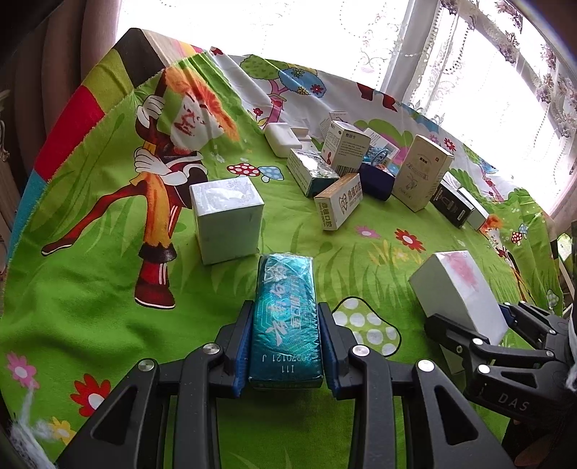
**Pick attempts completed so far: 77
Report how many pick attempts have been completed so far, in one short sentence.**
77 pick attempts have been completed so far.

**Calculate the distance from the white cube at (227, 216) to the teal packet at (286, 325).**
6.7 cm

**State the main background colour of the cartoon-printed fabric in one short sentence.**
The fabric's main background colour is green.

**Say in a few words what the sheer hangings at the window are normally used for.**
Covering a window and softening daylight

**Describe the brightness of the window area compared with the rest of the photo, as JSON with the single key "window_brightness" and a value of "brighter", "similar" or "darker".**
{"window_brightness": "brighter"}

